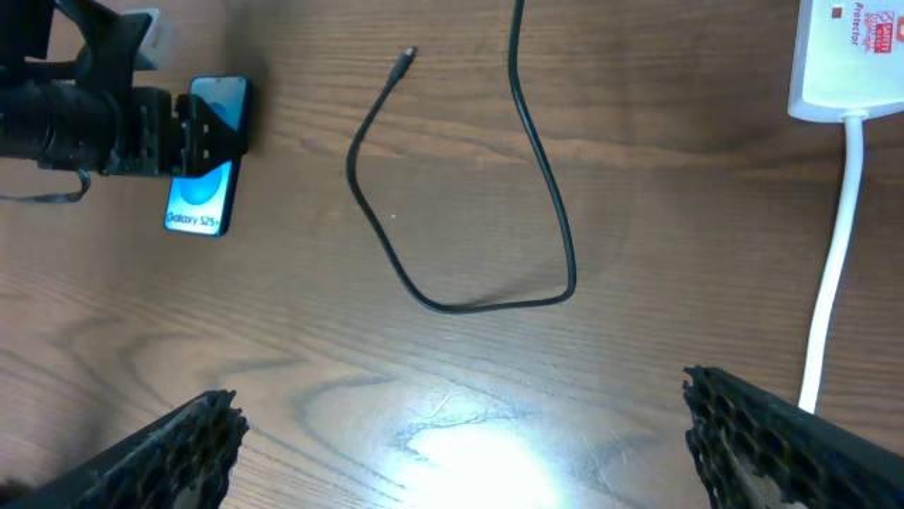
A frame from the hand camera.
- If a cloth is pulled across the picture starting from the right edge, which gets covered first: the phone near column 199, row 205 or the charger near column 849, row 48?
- The charger.
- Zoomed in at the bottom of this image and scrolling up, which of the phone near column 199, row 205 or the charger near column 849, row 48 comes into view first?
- The phone.
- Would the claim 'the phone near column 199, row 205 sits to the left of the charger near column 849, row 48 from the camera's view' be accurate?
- Yes.
